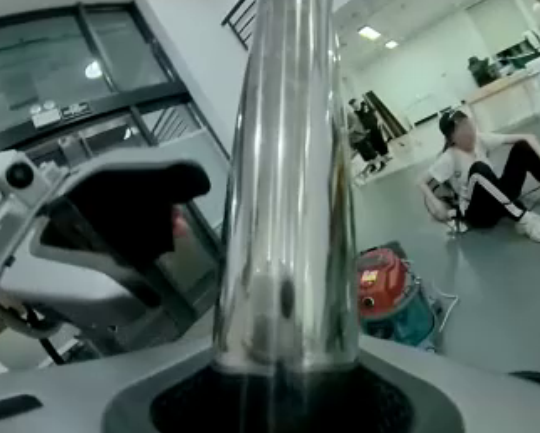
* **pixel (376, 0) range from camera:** 2.86 m
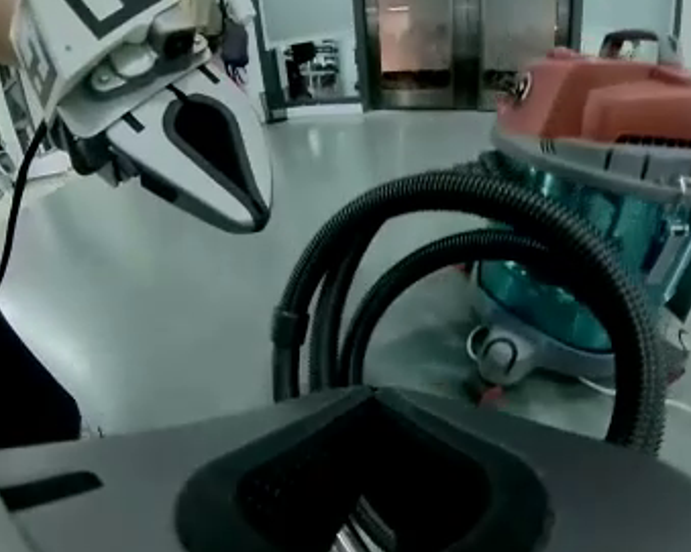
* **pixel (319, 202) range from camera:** 1.06 m
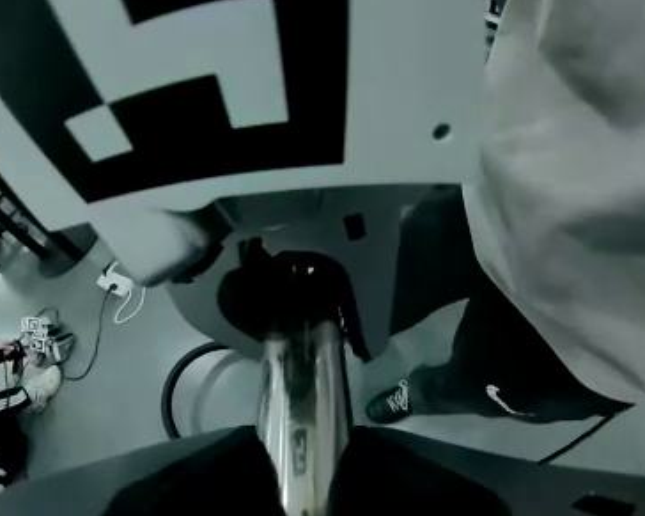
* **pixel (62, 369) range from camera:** 0.84 m
